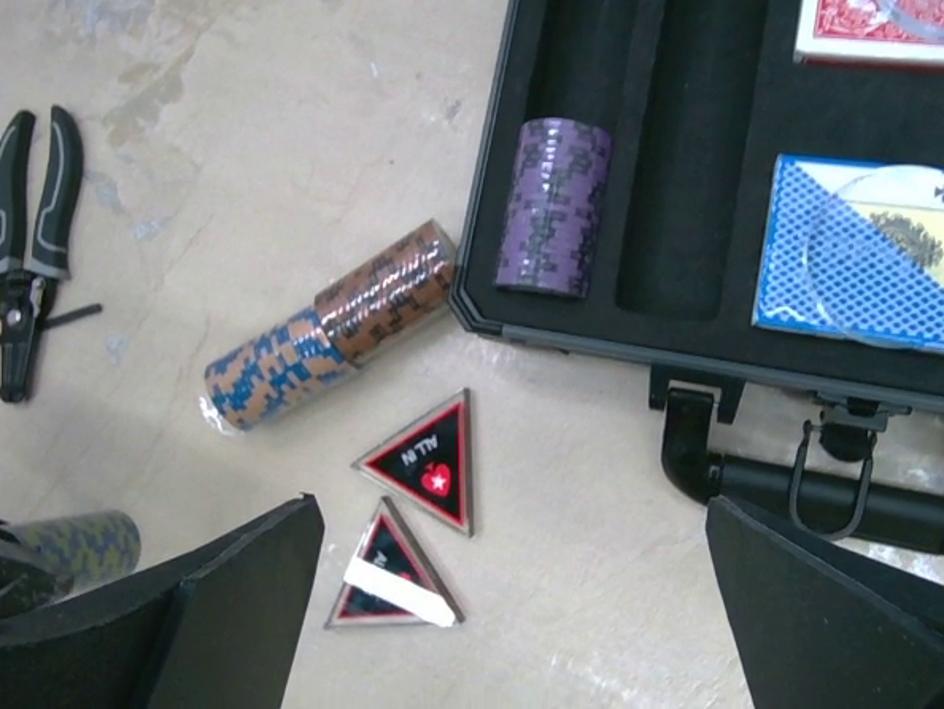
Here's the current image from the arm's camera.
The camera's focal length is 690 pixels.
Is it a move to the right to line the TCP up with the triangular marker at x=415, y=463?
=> no
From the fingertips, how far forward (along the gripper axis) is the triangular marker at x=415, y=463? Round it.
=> 12 centimeters forward.
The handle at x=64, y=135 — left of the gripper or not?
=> yes
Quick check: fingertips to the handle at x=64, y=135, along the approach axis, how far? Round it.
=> 30 centimeters or so.
